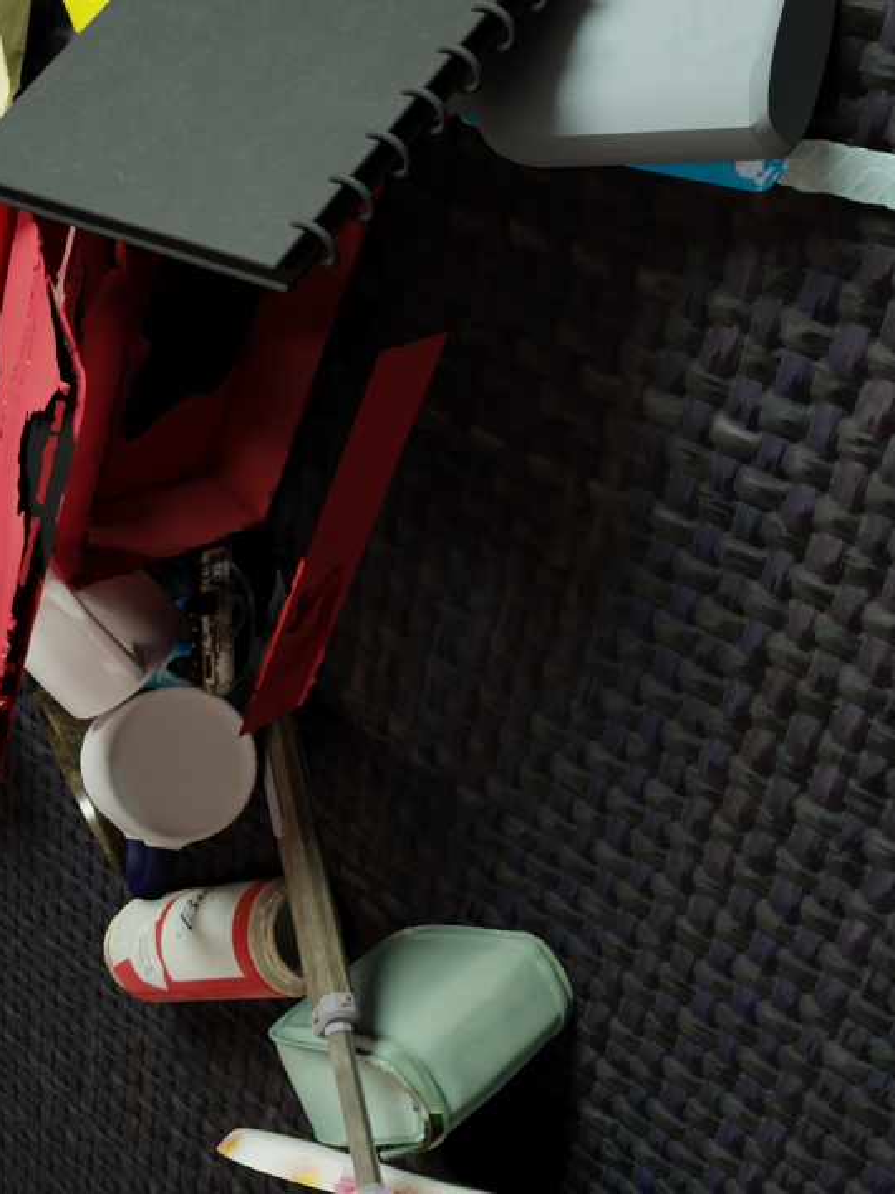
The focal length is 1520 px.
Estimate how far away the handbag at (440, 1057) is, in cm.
75.3
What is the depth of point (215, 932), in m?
0.869
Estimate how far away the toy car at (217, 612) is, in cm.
78.3
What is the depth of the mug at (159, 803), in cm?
80.4
